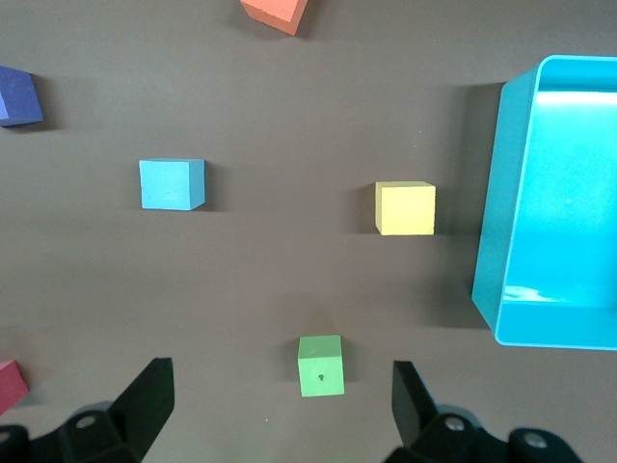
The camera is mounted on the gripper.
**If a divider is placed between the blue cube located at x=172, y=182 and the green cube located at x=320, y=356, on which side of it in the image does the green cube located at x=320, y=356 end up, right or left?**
right

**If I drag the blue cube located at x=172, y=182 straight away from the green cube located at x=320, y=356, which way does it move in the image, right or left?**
left

